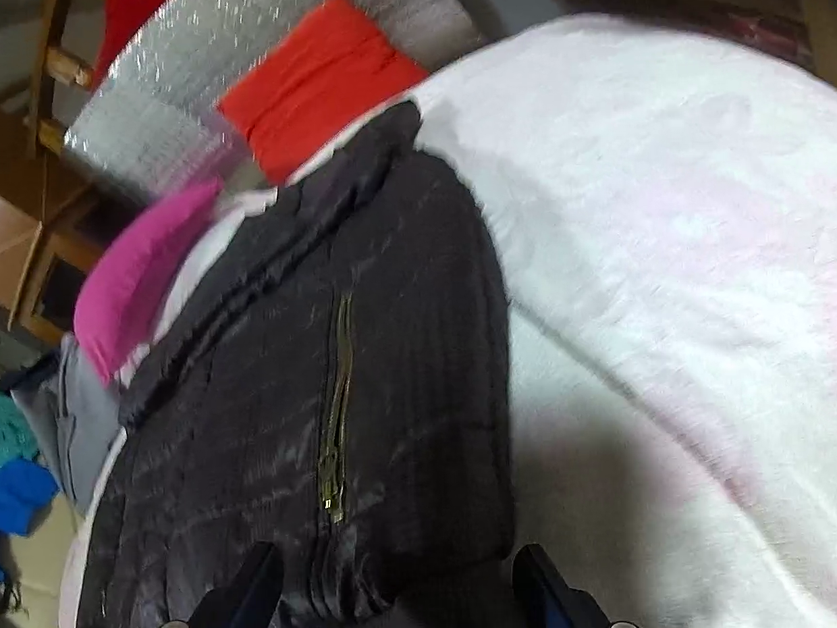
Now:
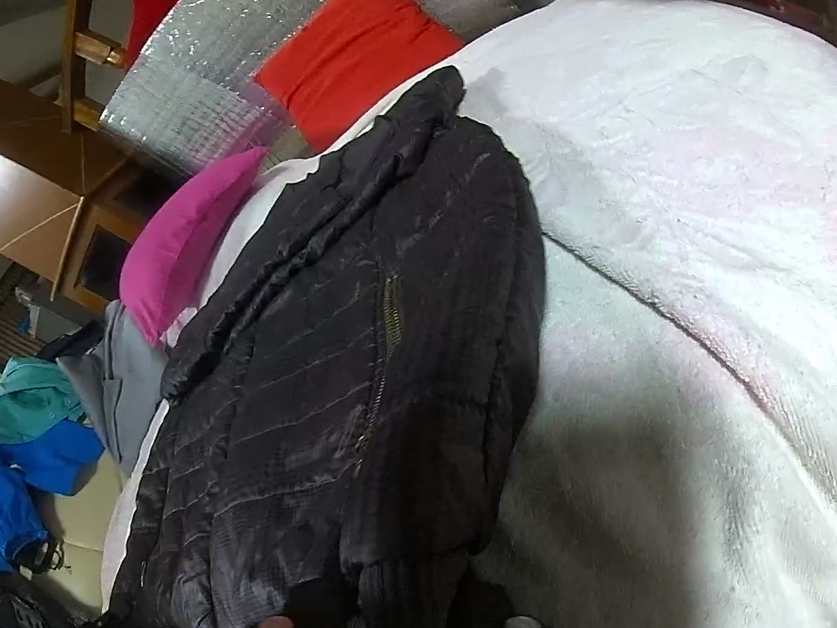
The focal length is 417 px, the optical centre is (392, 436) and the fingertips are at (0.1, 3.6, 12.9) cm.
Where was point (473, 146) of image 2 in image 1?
[427, 176]
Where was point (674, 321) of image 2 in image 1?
[649, 413]
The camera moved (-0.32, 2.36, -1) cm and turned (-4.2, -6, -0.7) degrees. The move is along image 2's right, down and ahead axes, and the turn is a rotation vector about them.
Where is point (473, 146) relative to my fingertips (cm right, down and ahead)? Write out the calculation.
Match in image 1: (427, 176)
Lens distortion: too large to triangulate
Estimated depth ≈ 20.6 cm
Right of the camera ≈ 4.9 cm
Down from the camera ≈ -17.7 cm
From the fingertips = (right, down, depth) − fingertips = (4.9, -17.7, 20.6) − (0.1, 3.6, 12.9) = (4.8, -21.3, 7.7) cm
Between the fingers? no
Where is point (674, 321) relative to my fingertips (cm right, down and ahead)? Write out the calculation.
Match in image 1: (649, 413)
Lens distortion: too large to triangulate
Estimated depth ≈ 11.0 cm
Right of the camera ≈ 9.2 cm
Down from the camera ≈ -3.8 cm
From the fingertips = (right, down, depth) − fingertips = (9.2, -3.8, 11.0) − (0.1, 3.6, 12.9) = (9.1, -7.4, -1.9) cm
Between the fingers? no
